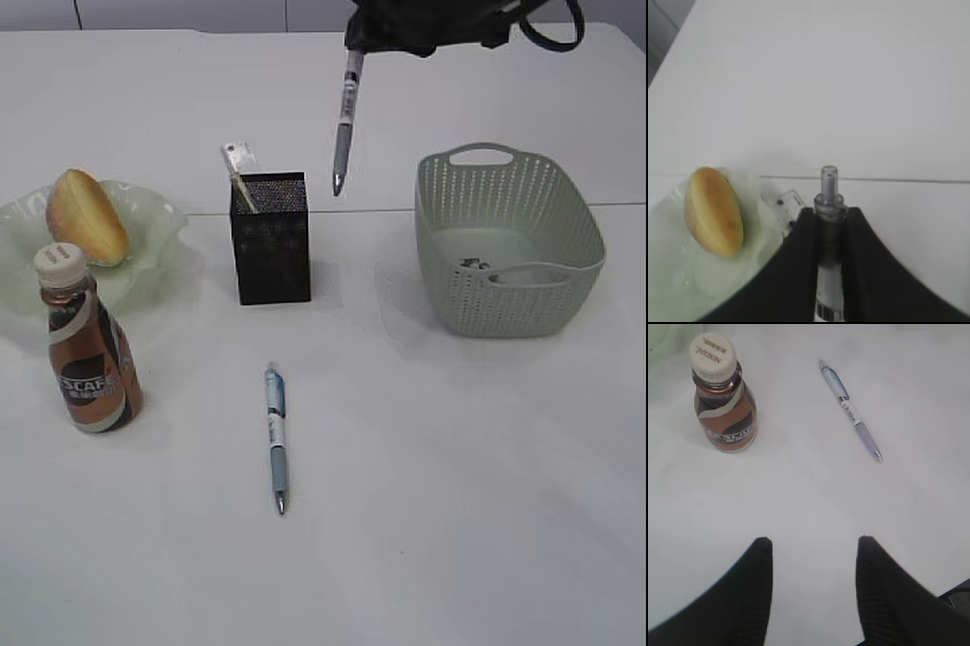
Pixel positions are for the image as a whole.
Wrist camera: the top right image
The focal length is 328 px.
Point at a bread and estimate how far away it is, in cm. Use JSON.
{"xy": [714, 211], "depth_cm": 40.6}
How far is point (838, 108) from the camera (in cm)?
50.5
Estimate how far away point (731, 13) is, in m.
0.805
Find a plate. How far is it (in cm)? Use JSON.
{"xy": [656, 282], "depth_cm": 43.1}
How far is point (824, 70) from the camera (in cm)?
56.3
